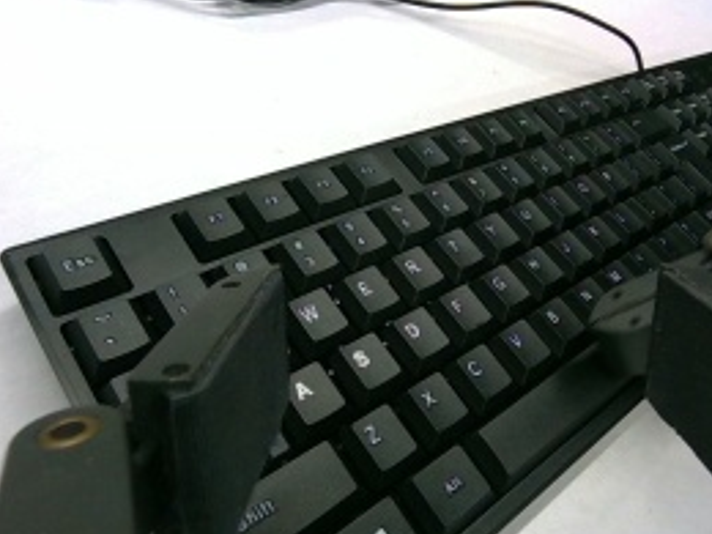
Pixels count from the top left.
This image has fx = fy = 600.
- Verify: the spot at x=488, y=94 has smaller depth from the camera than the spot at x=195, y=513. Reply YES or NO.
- NO.
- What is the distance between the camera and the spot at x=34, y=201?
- 19.6 cm.
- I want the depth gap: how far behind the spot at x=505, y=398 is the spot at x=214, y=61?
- 9.3 cm.
